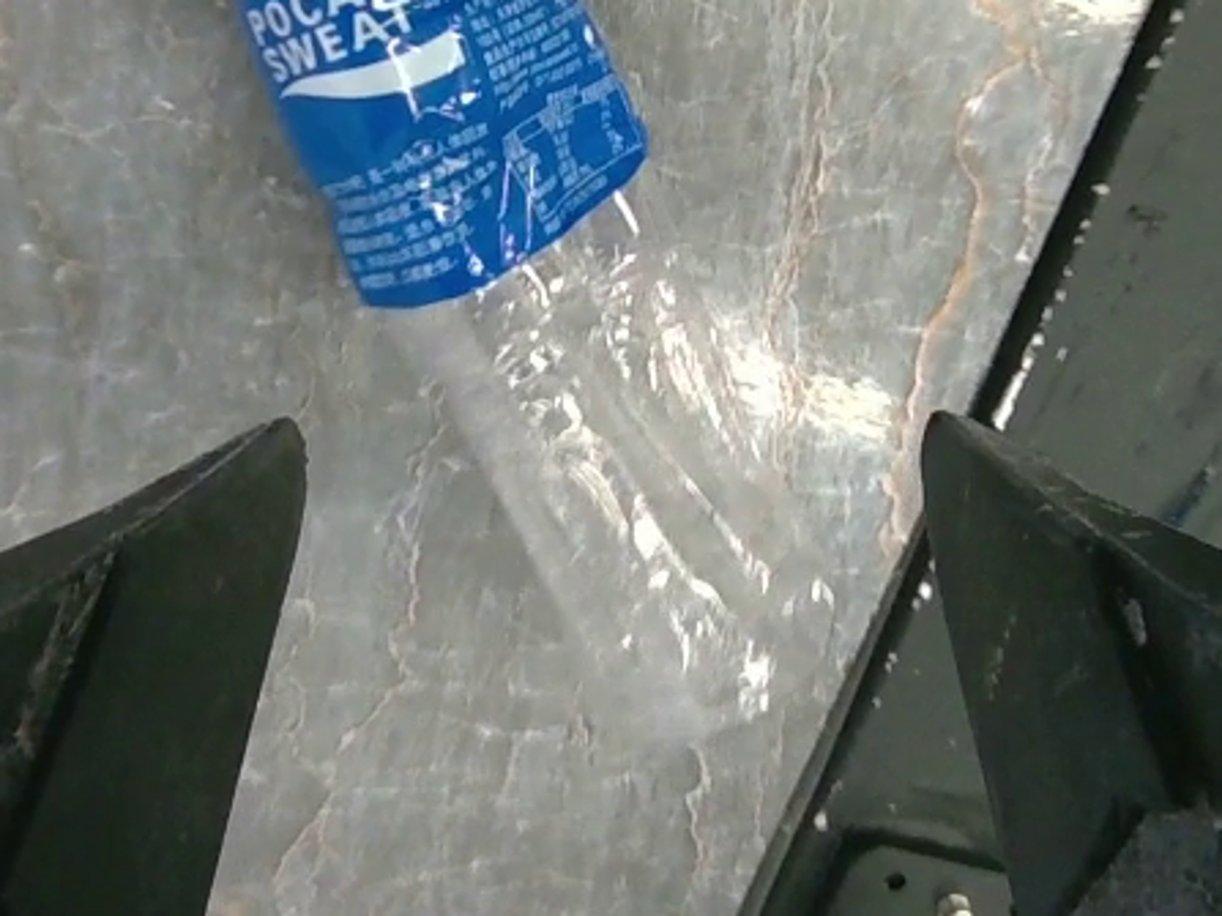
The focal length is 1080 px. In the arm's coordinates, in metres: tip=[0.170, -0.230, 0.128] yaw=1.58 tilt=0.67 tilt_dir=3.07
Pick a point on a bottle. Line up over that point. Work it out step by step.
Bottle: at (463, 127)
Spot straight below the gripper: (584, 282)
Error right in the image: about -0.023 m
Error up in the image: about 0.041 m
Image right, in the arm's axes = (cos(yaw), sin(yaw)) = (cos(1.58), sin(1.58)) = (-0.009, 1.000)
Image up, in the arm's axes = (-sin(yaw), cos(yaw)) = (-1.000, -0.009)
Move = error right * image right + error up * image up = -0.023 * (-0.009, 1.000) + 0.041 * (-1.000, -0.009) = (-0.041, -0.023) m
New position = tip + move = (0.170, -0.230) + (-0.041, -0.023) = (0.129, -0.253) m
Distance to move = sqrt((-0.041)^2 + (-0.023)^2) = 0.047 m
Lined up before the move (within 0.02 m)? 0.047 >= 0.02, so no
